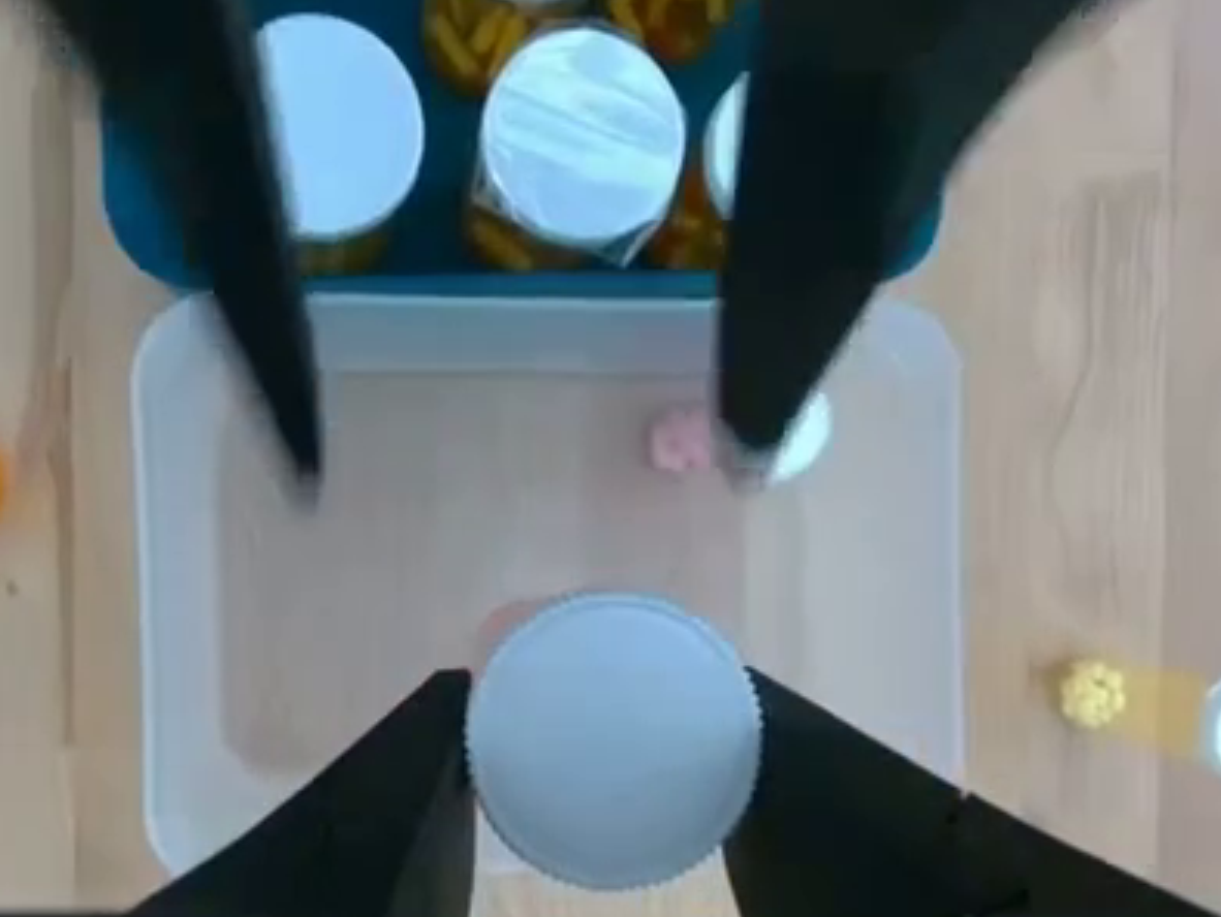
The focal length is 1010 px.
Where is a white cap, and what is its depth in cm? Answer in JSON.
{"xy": [615, 714], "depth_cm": 8.7}
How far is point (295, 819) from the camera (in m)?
0.070
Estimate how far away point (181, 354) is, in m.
0.215
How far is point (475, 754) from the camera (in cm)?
8.6
